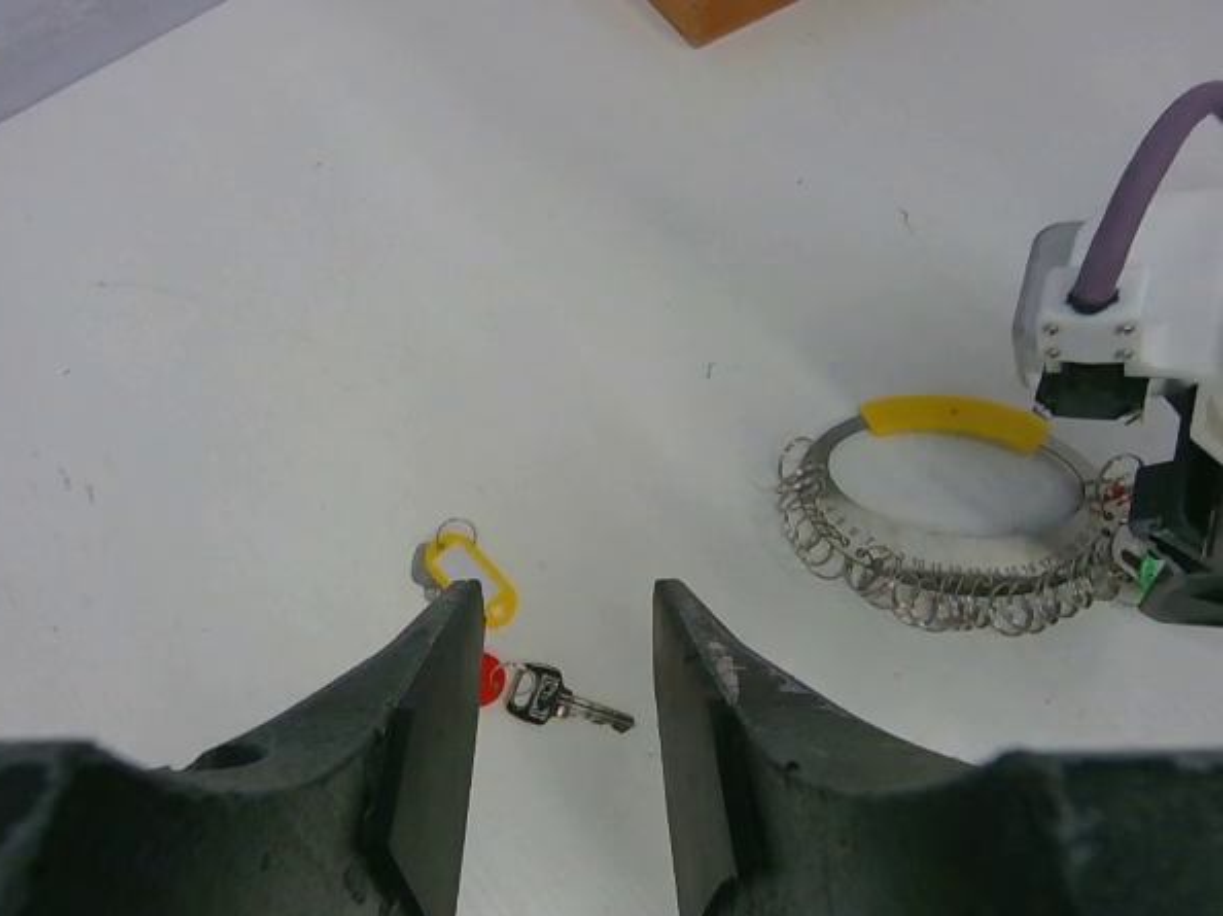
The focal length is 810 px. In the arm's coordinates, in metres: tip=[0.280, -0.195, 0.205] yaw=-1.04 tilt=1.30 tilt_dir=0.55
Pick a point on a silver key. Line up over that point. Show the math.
Silver key: at (538, 698)
Spot straight below the gripper: (602, 734)
Offset right in the image: about -0.026 m
Offset up in the image: about 0.014 m
Image right, in the arm's axes = (cos(yaw), sin(yaw)) = (cos(-1.04), sin(-1.04)) = (0.506, -0.862)
Image up, in the arm's axes = (-sin(yaw), cos(yaw)) = (0.862, 0.506)
Move = offset right * image right + offset up * image up = -0.026 * (0.506, -0.862) + 0.014 * (0.862, 0.506) = (-0.001, 0.029) m
Target = tip + move = (0.280, -0.195) + (-0.001, 0.029) = (0.279, -0.166) m
Distance to move = sqrt((-0.001)^2 + 0.029^2) = 0.029 m
Lined up before the move (within 0.02 m)? 0.029 >= 0.02, so no
